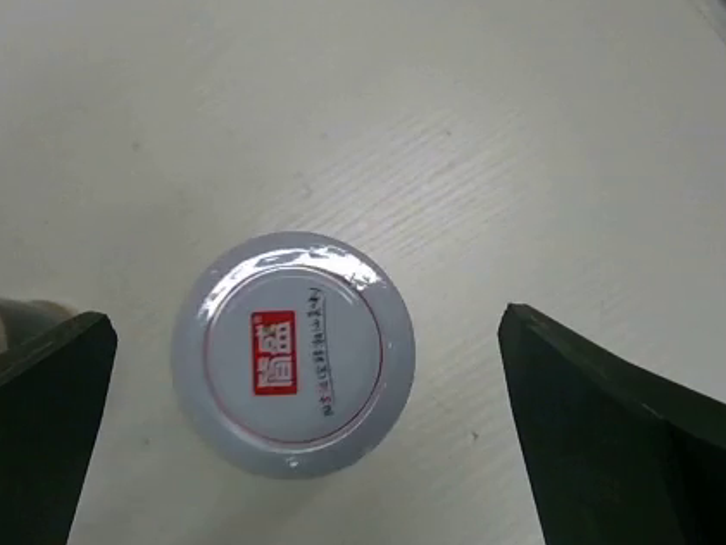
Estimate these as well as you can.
How do the grey-capped jar @ (294, 354) and the point at (400, 497) compare, which is closer to the camera? Use a full sentence.
Answer:
Of the grey-capped jar @ (294, 354) and the point at (400, 497), the camera is closer to the grey-capped jar @ (294, 354).
From where this photo was taken, how far away is the point at (568, 238)? Use a full sentence.
Answer:
From where the picture was taken, the point at (568, 238) is about 273 mm away.
Can you tell how far the point at (297, 444) is from the camera? Use a full sentence.
Answer:
From the viewpoint of this photo, the point at (297, 444) is 168 mm away.
What's the distance from my viewpoint to the point at (81, 135)? Use a full sentence.
Answer:
The camera's distance to the point at (81, 135) comes out to 273 mm.
